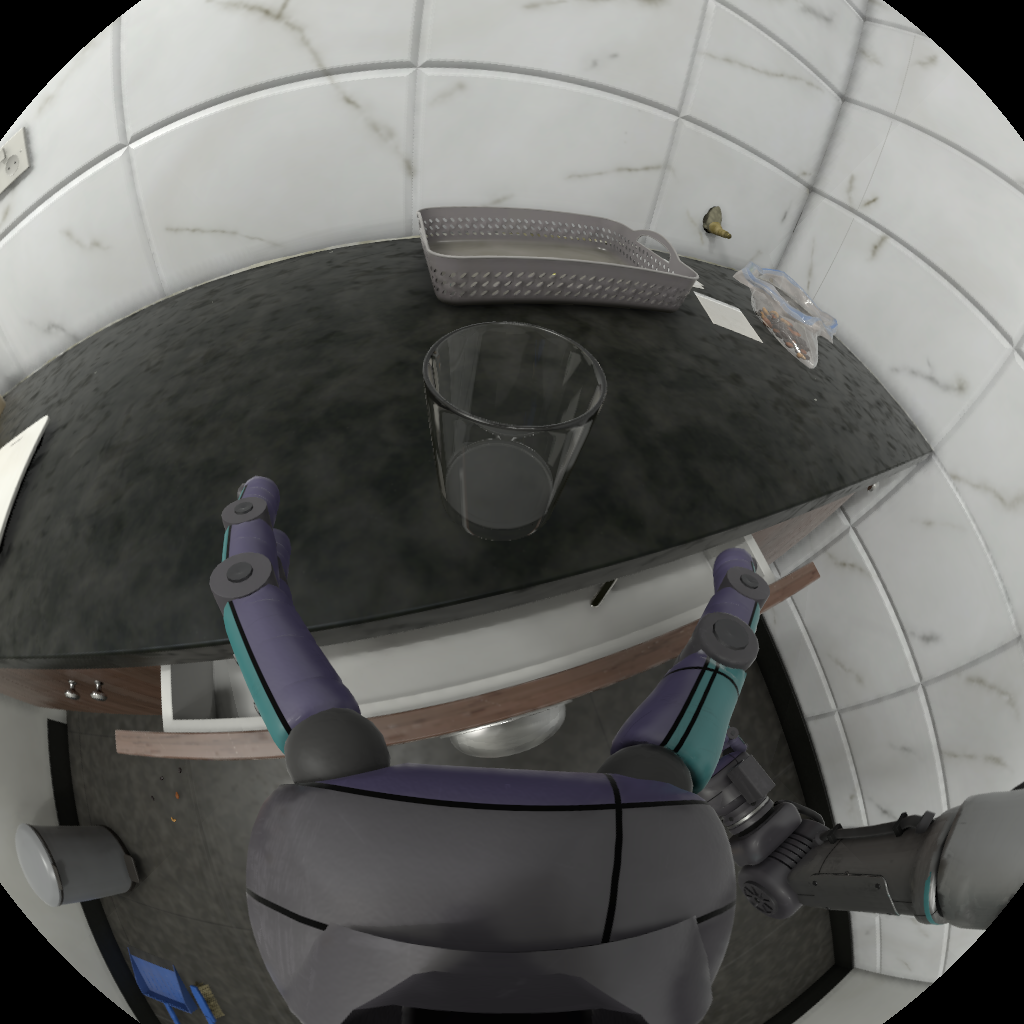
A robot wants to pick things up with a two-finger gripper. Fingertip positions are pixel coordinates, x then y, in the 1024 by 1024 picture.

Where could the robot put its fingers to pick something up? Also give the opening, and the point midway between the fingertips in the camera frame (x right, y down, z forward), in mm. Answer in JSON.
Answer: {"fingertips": [[418, 405], [600, 431]], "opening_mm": 90, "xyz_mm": [-1, -46, 179]}

